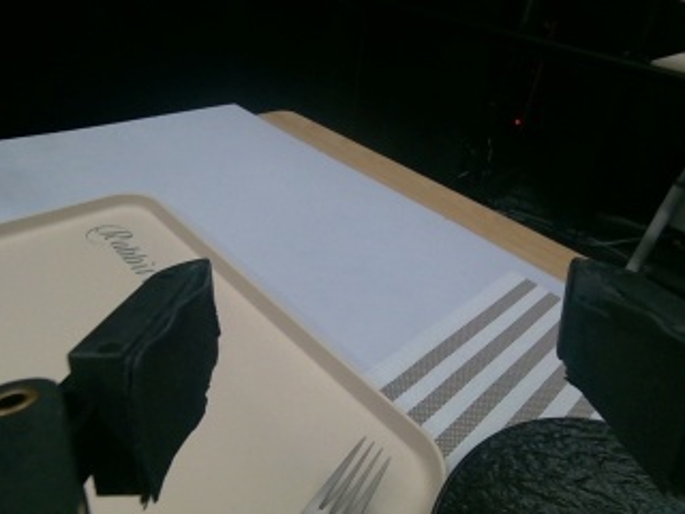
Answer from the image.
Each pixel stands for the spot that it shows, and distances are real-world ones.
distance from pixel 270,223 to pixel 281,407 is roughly 211 millimetres
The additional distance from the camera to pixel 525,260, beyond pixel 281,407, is 180 millimetres.
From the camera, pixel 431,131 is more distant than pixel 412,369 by 1282 millimetres.
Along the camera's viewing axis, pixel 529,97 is 1805 millimetres out.
